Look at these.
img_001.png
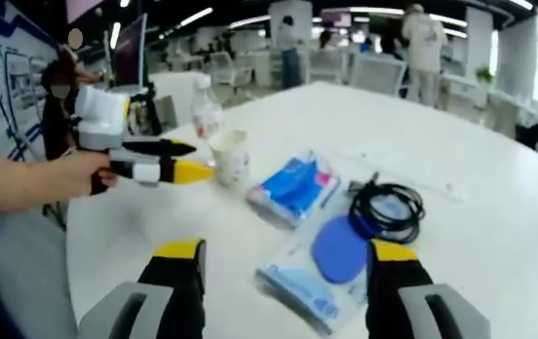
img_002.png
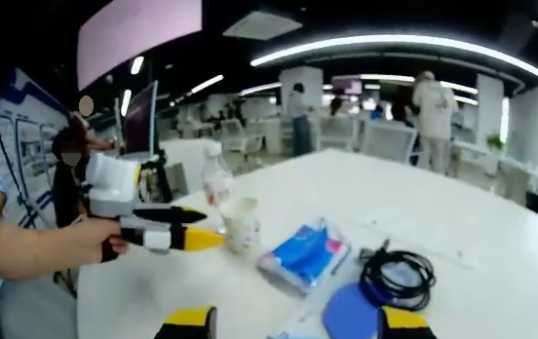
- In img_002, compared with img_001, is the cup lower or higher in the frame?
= lower
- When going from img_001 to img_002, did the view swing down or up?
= up
